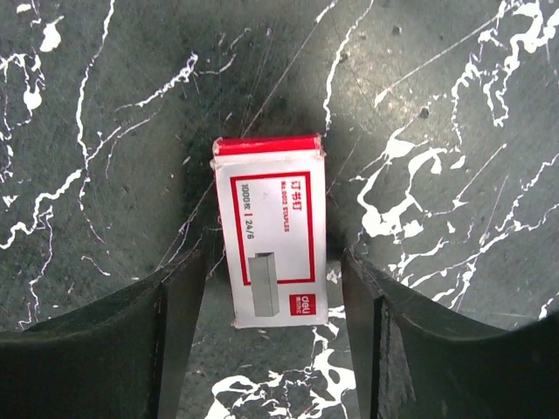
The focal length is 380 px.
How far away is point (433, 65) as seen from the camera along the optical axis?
128 millimetres

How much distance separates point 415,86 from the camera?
0.427 feet

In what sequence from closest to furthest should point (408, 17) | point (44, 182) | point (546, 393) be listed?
point (546, 393) < point (408, 17) < point (44, 182)

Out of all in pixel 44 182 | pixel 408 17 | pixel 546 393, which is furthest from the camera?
pixel 44 182

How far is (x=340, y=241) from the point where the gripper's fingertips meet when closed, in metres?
0.03

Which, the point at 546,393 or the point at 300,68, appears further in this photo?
the point at 300,68

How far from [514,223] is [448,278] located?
0.113ft

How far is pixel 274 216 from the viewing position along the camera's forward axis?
0.13m

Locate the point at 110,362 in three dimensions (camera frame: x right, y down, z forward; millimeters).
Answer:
(-31, 29, 71)

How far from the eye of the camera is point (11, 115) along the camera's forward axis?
13.7 centimetres

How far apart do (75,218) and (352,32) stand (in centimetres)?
12.4

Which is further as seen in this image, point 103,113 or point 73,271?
point 73,271

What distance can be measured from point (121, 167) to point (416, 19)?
0.379 ft

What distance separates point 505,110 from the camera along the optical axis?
0.13 metres

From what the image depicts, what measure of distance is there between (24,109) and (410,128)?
0.14 metres

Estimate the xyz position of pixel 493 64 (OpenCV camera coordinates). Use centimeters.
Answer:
(7.3, -5.0, 12.7)

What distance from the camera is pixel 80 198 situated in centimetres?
14.8

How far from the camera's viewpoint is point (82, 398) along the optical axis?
0.06m

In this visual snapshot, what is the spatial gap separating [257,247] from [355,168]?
1.85 inches

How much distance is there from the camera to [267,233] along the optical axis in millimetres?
135

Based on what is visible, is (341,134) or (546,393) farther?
(341,134)

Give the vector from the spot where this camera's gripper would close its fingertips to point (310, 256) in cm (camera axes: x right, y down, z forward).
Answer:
(1.5, -0.2, -1.2)

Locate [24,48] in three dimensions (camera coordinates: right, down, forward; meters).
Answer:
(-0.085, -0.054, 0.128)

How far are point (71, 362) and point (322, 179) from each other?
9.0cm

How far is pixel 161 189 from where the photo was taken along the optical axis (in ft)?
0.48

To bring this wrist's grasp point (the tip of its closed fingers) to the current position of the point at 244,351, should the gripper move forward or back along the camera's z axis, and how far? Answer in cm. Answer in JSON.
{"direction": "forward", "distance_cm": 2.5}

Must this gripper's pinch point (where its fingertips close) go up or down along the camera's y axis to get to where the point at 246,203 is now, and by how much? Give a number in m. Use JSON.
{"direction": "up", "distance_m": 0.021}
